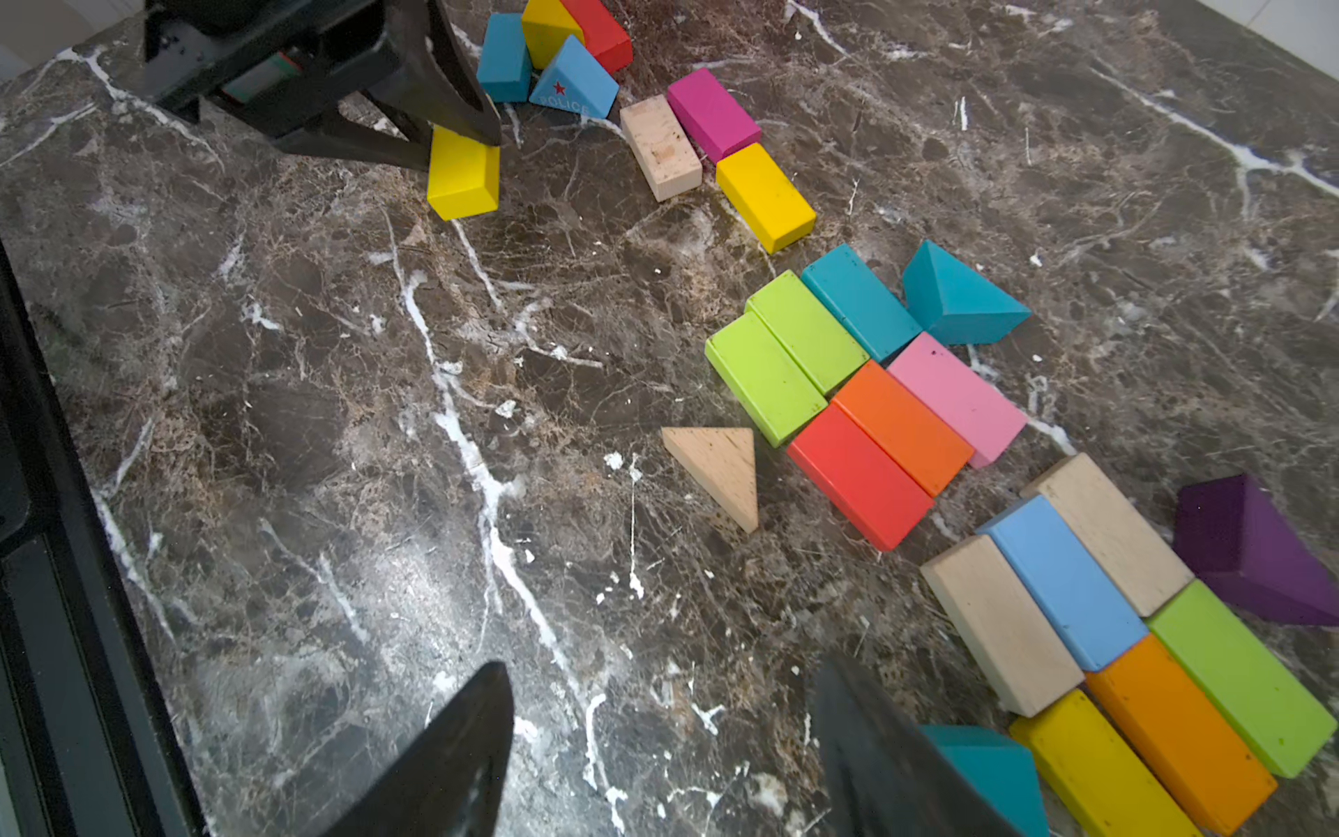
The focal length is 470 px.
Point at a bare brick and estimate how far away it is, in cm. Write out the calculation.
Pixel: (661, 144)
Edge pixels: (638, 102), (684, 192)
Size in pixels = √((684 − 638)² + (192 − 102)²) = 101 px
Physical size ≈ 6.4 cm
Depth = focal length × physical size / size in pixels = 470 × 6.4 / 101 = 29.8 cm
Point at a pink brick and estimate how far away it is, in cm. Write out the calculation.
Pixel: (713, 111)
Edge pixels: (688, 134), (733, 98)
Size in pixels = √((733 − 688)² + (134 − 98)²) = 58 px
Physical size ≈ 3.3 cm
Depth = focal length × physical size / size in pixels = 470 × 3.3 / 58 = 26.7 cm
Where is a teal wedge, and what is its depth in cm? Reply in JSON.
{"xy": [955, 298], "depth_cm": 22.1}
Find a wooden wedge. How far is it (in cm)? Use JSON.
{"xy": [716, 470], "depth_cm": 20.1}
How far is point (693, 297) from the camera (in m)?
0.261
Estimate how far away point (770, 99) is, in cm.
30.4
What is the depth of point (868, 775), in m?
0.074
